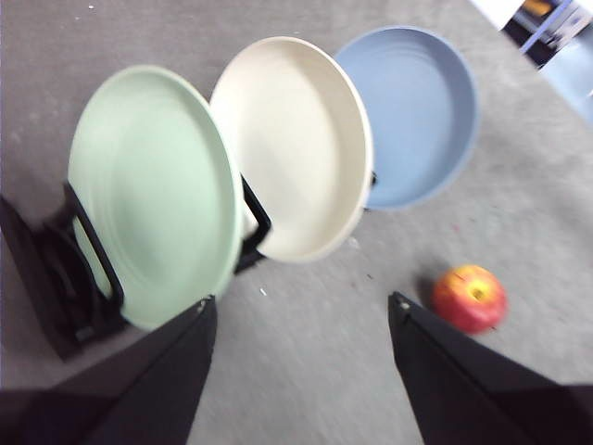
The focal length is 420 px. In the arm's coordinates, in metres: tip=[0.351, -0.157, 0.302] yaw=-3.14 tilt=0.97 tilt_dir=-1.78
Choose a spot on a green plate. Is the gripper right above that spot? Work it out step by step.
Green plate: at (154, 190)
Spot straight below the gripper: (205, 439)
Offset right in the image ≈ -0.073 m
Offset up in the image ≈ 0.172 m
Image right, in the arm's axes = (cos(yaw), sin(yaw)) = (cos(-3.14), sin(-3.14)) = (-1.000, -0.002)
Image up, in the arm's axes = (-sin(yaw), cos(yaw)) = (0.002, -1.000)
Move = offset right · image right + offset up · image up = -0.073 · (-1.000, -0.002) + 0.172 · (0.002, -1.000) = (0.073, -0.172) m
Target = tip + move = (0.351, -0.157) + (0.073, -0.172) = (0.424, -0.329) m
Length of the move = √(0.073² + (-0.172)²) = 0.187 m
Lined up (within 0.02 m)? 0.187 ≥ 0.02, so no
